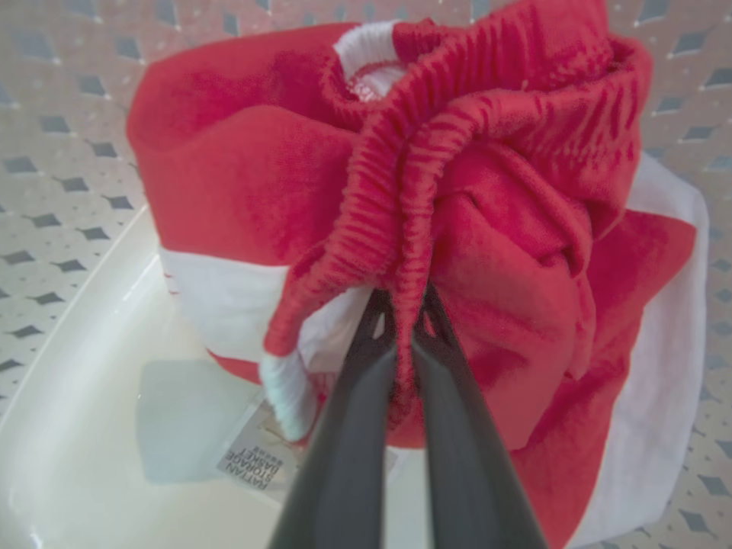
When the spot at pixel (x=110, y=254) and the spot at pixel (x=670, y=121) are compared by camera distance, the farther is the spot at pixel (x=110, y=254).
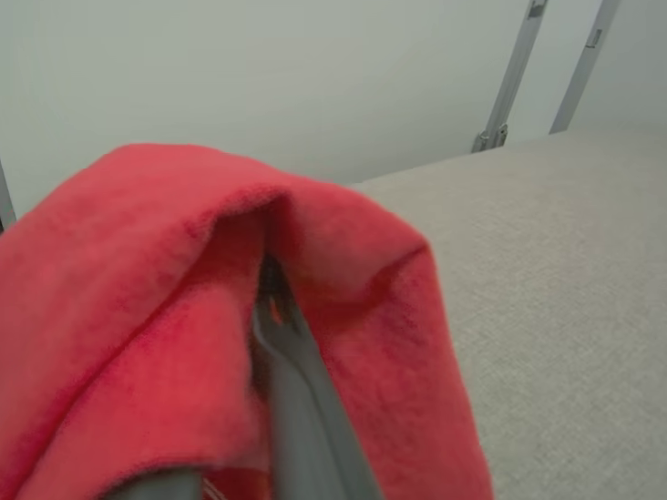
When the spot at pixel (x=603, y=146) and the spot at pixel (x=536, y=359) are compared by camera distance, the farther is the spot at pixel (x=603, y=146).
